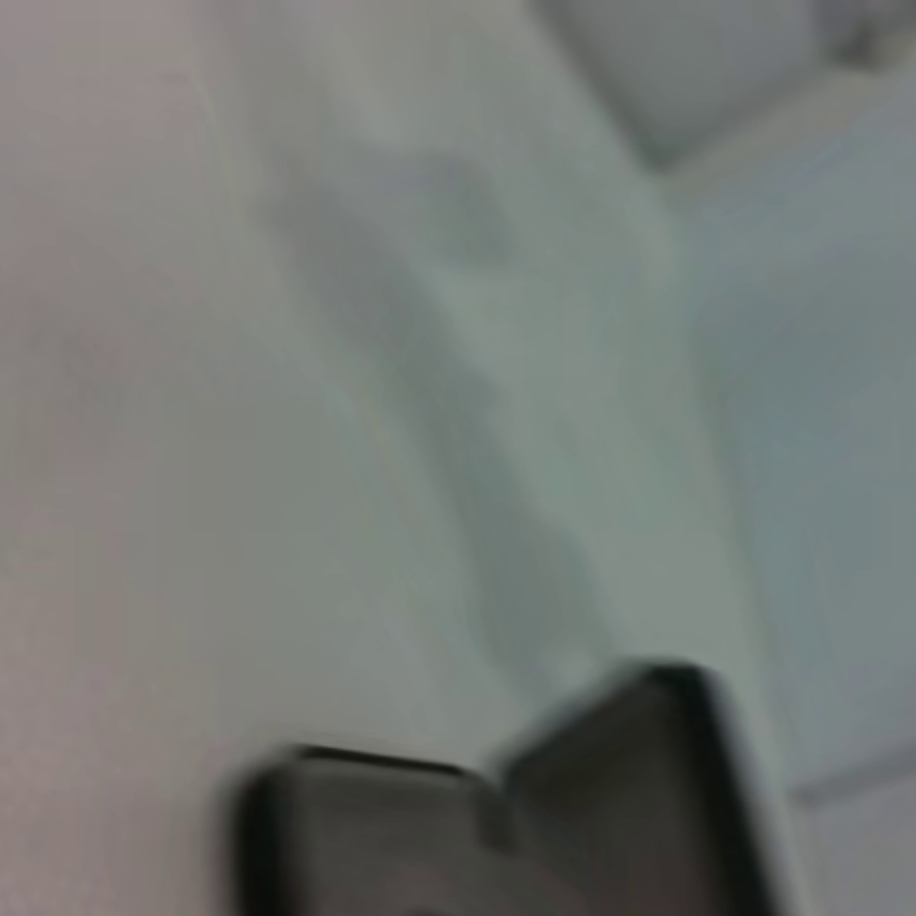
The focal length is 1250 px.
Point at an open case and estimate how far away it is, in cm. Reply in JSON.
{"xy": [546, 871], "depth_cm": 24.8}
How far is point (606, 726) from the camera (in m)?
0.24
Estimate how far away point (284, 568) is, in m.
0.24
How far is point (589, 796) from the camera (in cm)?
23.9
